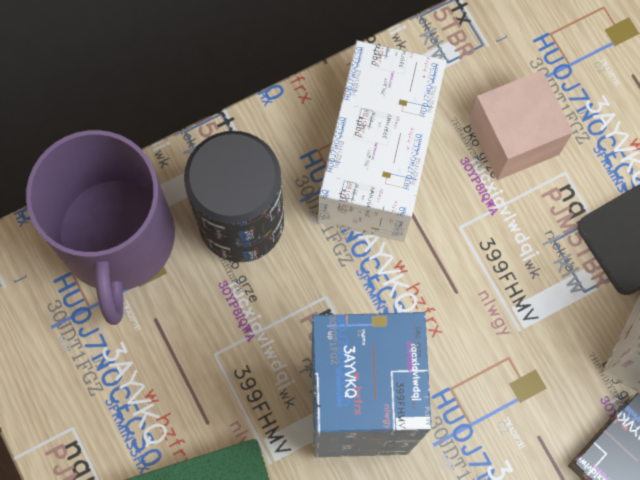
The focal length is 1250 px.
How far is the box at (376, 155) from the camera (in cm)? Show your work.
Actual size ≈ 13.9 cm
Edges: (359, 231), (400, 50)
Size in the image = sqrt((400 - 359)^2 + (231 - 50)^2) = 186 px
Depth = focal length * actual size / size in the image = 1250 * 13.9 / 186 = 93.4 cm
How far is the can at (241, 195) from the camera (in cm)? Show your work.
Actual size ≈ 6.2 cm
Edges: (189, 200), (281, 192)
Size in the image = sqrt((281 - 189)^2 + (200 - 192)^2) = 92 px
Depth = focal length * actual size / size in the image = 1250 * 6.2 / 92 = 84.2 cm
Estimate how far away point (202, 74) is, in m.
1.570
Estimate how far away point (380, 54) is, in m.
0.916
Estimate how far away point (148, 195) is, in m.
0.962
